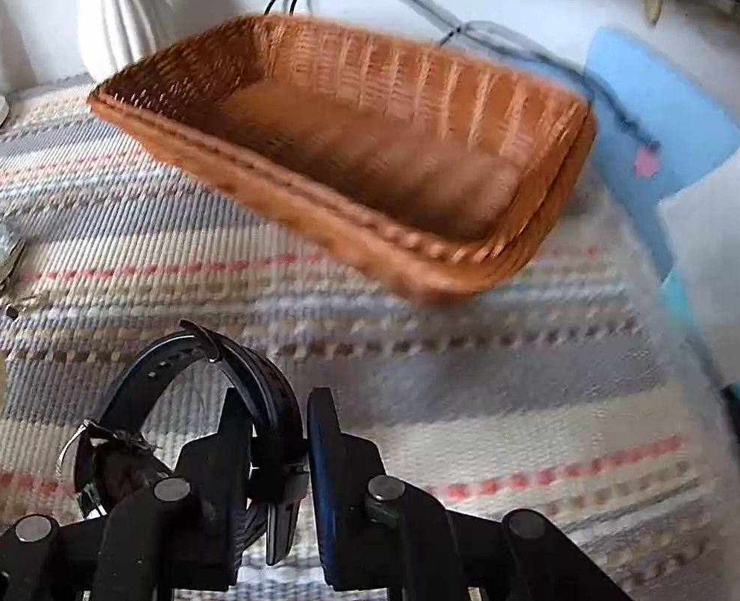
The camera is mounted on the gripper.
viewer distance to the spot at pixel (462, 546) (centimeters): 7.3
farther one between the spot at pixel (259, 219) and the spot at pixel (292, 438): spot at pixel (259, 219)
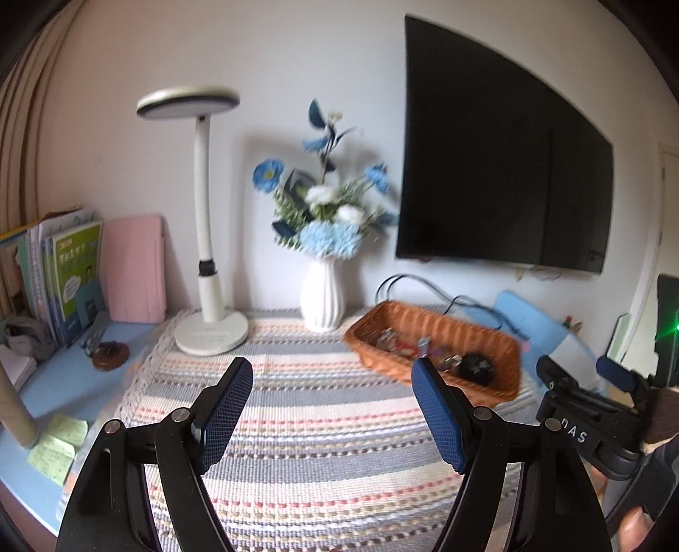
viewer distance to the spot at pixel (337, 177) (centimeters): 52.1
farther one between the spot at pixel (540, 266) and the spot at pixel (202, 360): spot at pixel (540, 266)
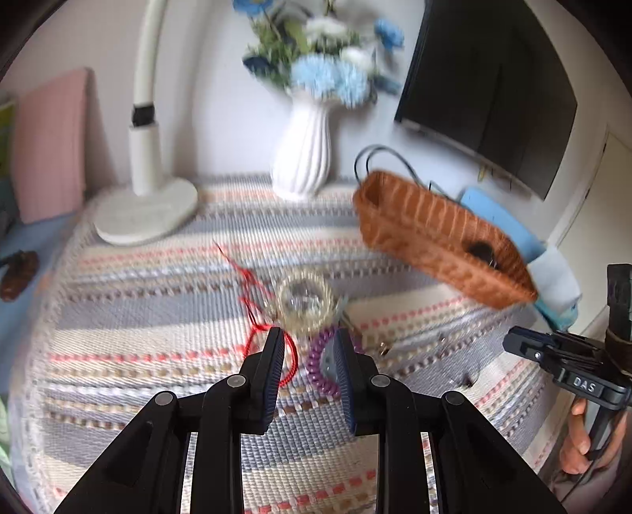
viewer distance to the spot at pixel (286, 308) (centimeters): 21.3
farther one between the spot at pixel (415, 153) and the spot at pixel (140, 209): spot at pixel (415, 153)
